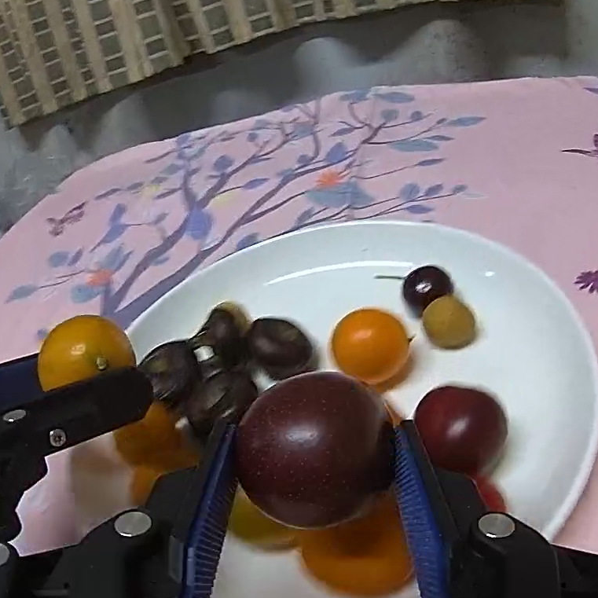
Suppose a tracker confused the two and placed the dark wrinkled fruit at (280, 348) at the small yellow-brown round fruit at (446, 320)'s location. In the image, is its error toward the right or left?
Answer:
Right.
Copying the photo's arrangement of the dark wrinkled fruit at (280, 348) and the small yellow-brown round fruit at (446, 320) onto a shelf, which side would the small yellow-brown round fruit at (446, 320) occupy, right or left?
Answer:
Right.
